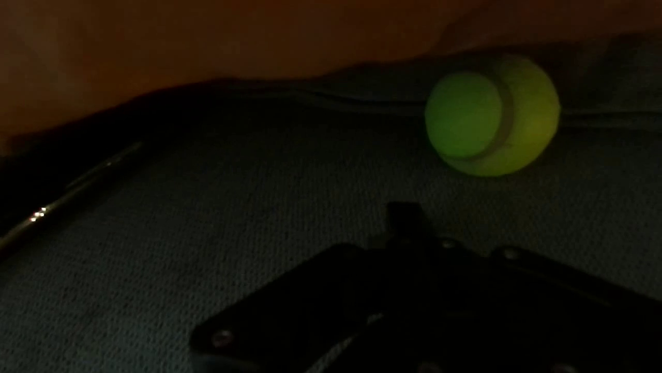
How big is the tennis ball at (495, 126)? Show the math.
Real span ≈ 5.4 cm
Endpoints: (476, 68), (511, 172)
Apparent span = √((511 - 476)² + (172 - 68)²) = 110 px
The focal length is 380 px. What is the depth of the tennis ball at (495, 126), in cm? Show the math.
Distance = focal length × real span / apparent span = 380 × 5.4 / 110 = 18.7 cm
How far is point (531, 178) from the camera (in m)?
0.20
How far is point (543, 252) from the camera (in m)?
0.17
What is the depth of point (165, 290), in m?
0.18
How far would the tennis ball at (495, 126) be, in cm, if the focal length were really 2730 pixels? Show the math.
Distance = focal length × real span / apparent span = 2730 × 5.4 / 110 = 134.0 cm
